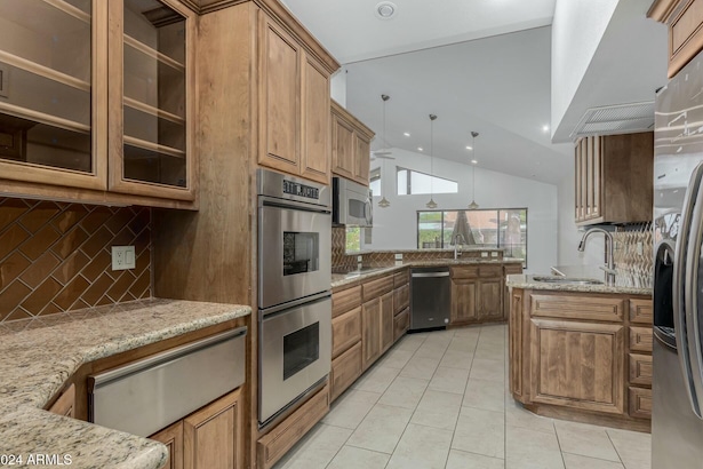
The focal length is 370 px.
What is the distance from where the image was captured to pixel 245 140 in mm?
1757

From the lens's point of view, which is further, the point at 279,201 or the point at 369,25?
the point at 369,25

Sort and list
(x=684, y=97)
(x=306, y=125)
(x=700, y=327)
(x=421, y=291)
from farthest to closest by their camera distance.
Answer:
1. (x=421, y=291)
2. (x=306, y=125)
3. (x=684, y=97)
4. (x=700, y=327)

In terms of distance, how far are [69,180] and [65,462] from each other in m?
1.08

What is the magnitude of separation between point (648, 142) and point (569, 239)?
16.2ft

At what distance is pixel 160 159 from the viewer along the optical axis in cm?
171

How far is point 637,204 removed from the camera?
10.2ft

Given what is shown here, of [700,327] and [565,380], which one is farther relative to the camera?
[565,380]

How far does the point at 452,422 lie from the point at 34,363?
2223 mm

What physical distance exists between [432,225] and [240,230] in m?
9.07

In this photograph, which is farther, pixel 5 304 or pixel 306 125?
pixel 306 125

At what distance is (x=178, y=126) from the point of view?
179 centimetres

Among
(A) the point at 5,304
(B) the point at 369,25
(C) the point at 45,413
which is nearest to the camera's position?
(C) the point at 45,413

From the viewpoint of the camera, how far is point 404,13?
2775 mm

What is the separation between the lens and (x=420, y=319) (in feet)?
15.0

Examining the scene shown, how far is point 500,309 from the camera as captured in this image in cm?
498

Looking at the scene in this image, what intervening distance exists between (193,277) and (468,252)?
4.39 meters

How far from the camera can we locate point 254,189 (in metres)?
1.76

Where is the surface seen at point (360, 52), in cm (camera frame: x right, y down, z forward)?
(8, -159, 325)

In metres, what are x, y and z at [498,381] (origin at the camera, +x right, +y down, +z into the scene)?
(1.23, 1.23, 3.08)

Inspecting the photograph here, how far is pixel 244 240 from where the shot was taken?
68.9 inches

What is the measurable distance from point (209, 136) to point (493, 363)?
10.4 ft

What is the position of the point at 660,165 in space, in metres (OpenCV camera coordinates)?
(1.11, -0.25, 1.32)
